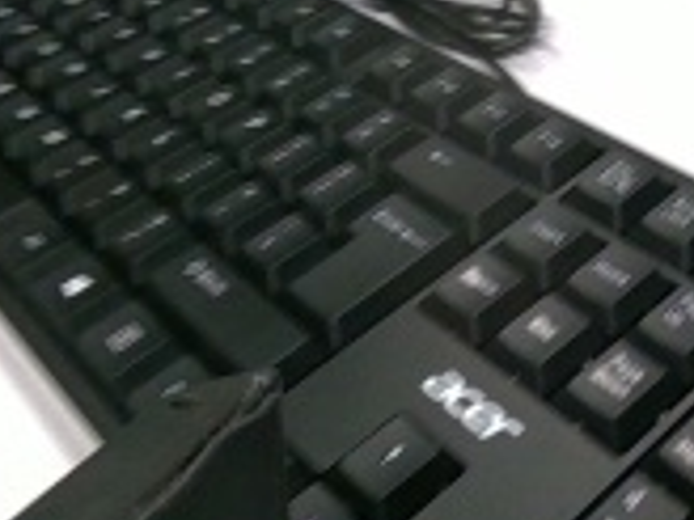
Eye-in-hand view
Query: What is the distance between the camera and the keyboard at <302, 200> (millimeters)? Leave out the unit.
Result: 224
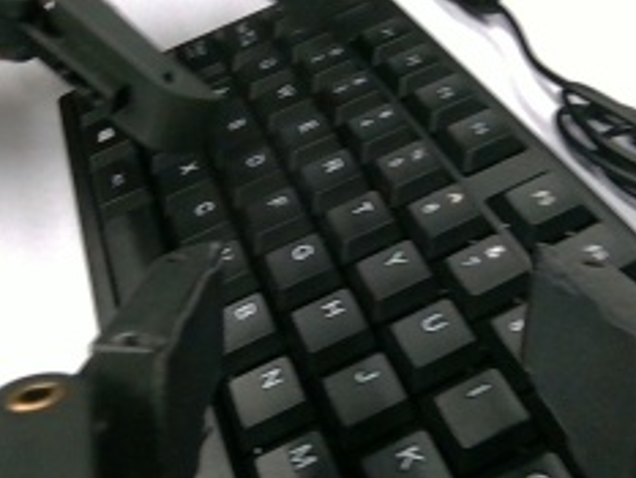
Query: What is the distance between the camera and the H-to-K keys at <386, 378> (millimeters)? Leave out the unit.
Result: 126
